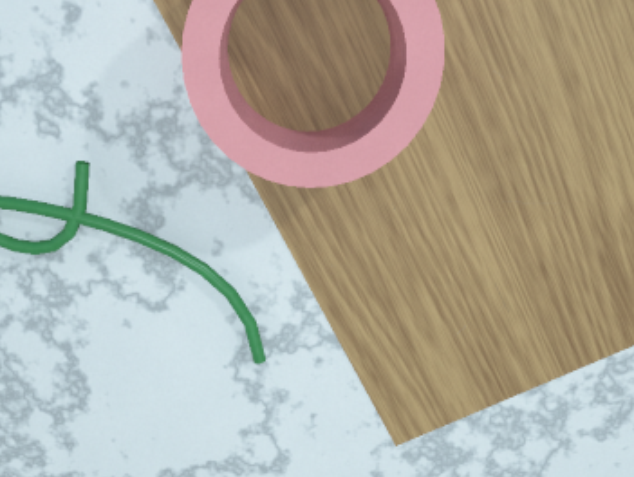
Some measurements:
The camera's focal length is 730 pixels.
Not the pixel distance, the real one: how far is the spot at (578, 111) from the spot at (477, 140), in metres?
0.049 metres
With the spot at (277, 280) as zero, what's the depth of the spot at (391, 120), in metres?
-0.074 metres
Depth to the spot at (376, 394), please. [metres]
0.405 metres
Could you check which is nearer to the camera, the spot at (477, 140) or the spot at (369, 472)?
the spot at (477, 140)
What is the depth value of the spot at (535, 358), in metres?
0.401 metres
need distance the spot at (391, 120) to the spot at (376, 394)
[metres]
0.166 metres
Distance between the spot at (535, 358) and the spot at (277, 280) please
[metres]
0.146 metres
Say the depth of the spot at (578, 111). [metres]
0.359 metres
